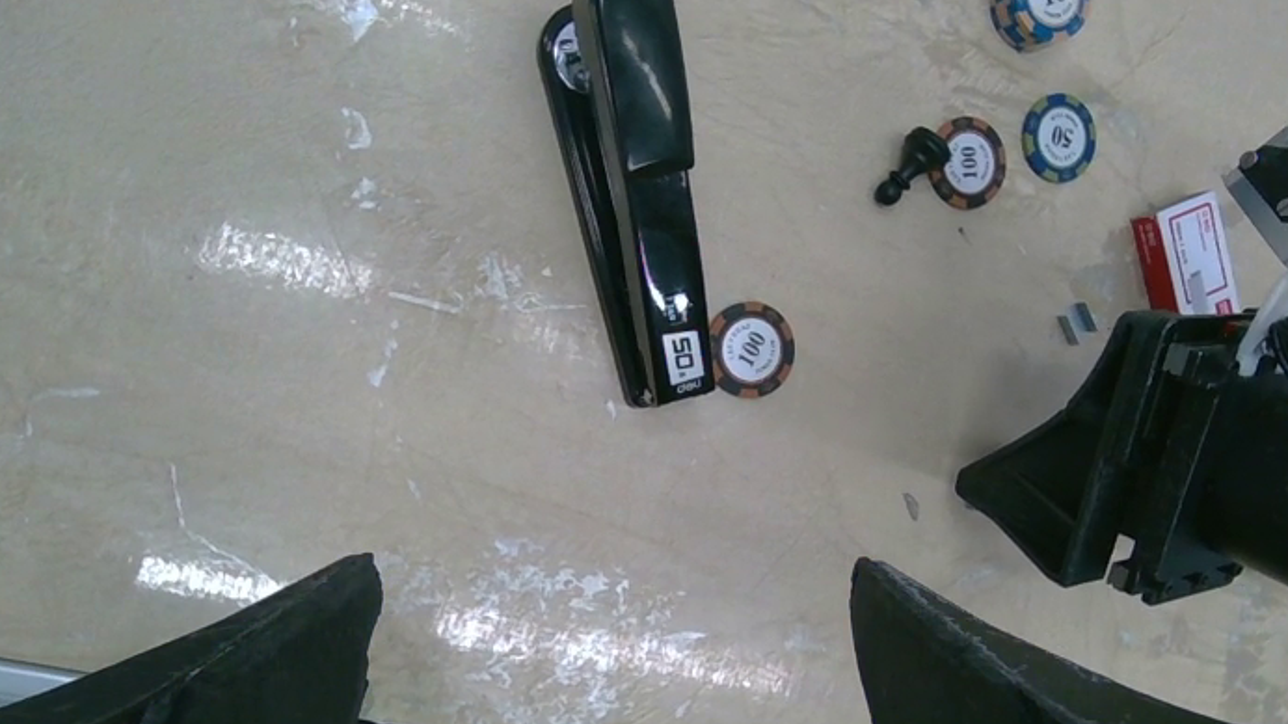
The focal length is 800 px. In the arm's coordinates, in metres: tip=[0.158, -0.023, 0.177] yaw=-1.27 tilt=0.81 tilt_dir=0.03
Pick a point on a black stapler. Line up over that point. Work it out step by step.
Black stapler: at (643, 194)
Spot straight below the gripper: (516, 473)
Offset right in the image ≈ 0.037 m
Offset up in the image ≈ 0.098 m
Image right, in the arm's axes = (cos(yaw), sin(yaw)) = (cos(-1.27), sin(-1.27)) = (0.296, -0.955)
Image up, in the arm's axes = (-sin(yaw), cos(yaw)) = (0.955, 0.296)
Move = offset right × image right + offset up × image up = 0.037 × (0.296, -0.955) + 0.098 × (0.955, 0.296) = (0.105, -0.006) m
New position = tip + move = (0.158, -0.023) + (0.105, -0.006) = (0.263, -0.029) m
Distance to move = √(0.105² + (-0.006)²) = 0.105 m
Already lined up (within 0.02 m)? 0.105 ≥ 0.02, so no
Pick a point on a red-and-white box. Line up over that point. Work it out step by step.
Red-and-white box: at (1188, 255)
Spot straight below the gripper: (516, 473)
Offset right in the image ≈ 0.315 m
Offset up in the image ≈ 0.099 m
Image right, in the arm's axes = (cos(yaw), sin(yaw)) = (cos(-1.27), sin(-1.27)) = (0.296, -0.955)
Image up, in the arm's axes = (-sin(yaw), cos(yaw)) = (0.955, 0.296)
Move = offset right × image right + offset up × image up = 0.315 × (0.296, -0.955) + 0.099 × (0.955, 0.296) = (0.188, -0.272) m
New position = tip + move = (0.158, -0.023) + (0.188, -0.272) = (0.346, -0.295) m
Distance to move = √(0.188² + (-0.272)²) = 0.331 m
Already lined up (within 0.02 m)? 0.331 ≥ 0.02, so no
